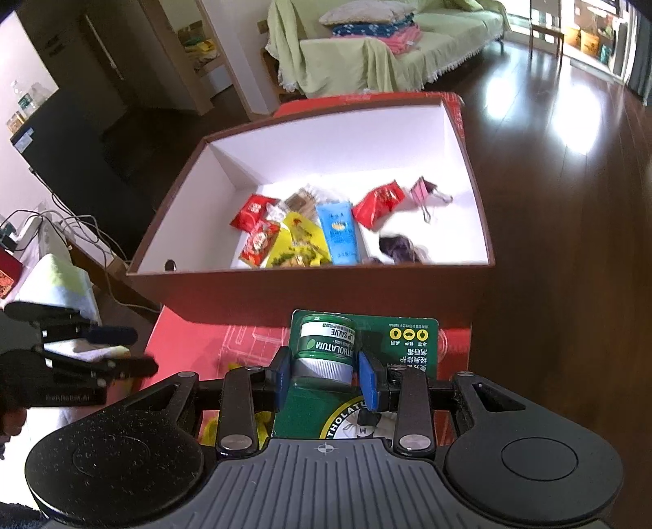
1. Would the blue tube at (337,232) be more than 60 cm from the camera in this shot?
(1) No
(2) Yes
(1) No
2. Where along the depth axis is the pale green cover at (367,53), counting from the camera?
(1) 112.9 cm
(2) 241.4 cm
(1) 112.9 cm
3. Quick one: depth of the big brown box at (310,291)?
(1) 11.6 cm
(2) 24.6 cm
(2) 24.6 cm
4. If you measured straight from the big brown box at (310,291) to the lip salve pack at (408,346) with a ruler, what would you get?
(1) 7.7 cm
(2) 11.3 cm
(3) 5.3 cm
(2) 11.3 cm
5. dist the blue tube at (337,232) to the pink binder clip at (424,193)?
(1) 74.3 cm
(2) 21.3 cm
(3) 39.8 cm
(4) 11.4 cm
(4) 11.4 cm
